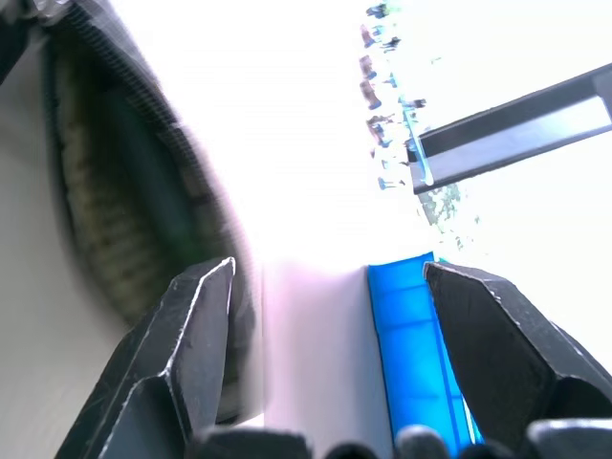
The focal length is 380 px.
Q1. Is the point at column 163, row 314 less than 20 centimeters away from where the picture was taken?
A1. yes

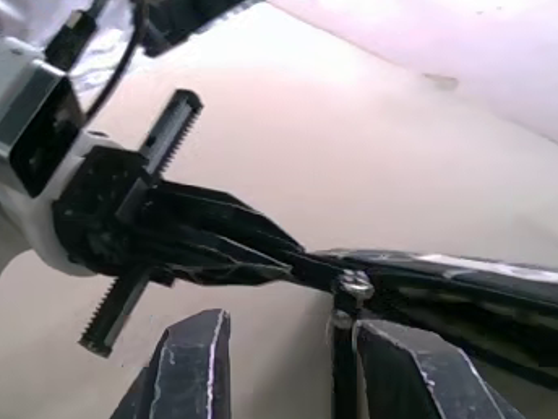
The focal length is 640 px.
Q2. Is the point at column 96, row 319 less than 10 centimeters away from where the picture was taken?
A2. no

